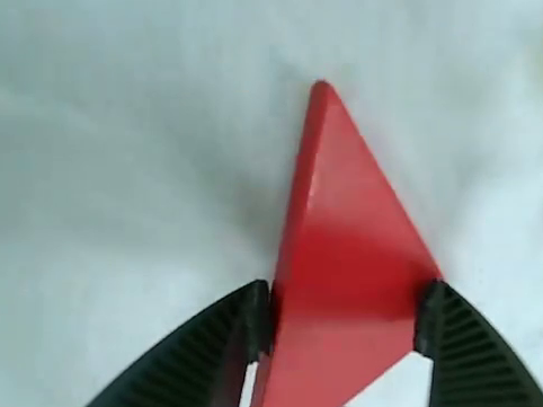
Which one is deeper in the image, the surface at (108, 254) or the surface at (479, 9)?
the surface at (108, 254)

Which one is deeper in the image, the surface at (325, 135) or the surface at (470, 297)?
the surface at (470, 297)

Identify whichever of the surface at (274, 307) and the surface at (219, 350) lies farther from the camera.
the surface at (274, 307)

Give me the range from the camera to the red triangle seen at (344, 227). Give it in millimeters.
about 123 millimetres

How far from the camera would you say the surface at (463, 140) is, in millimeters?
about 118 millimetres

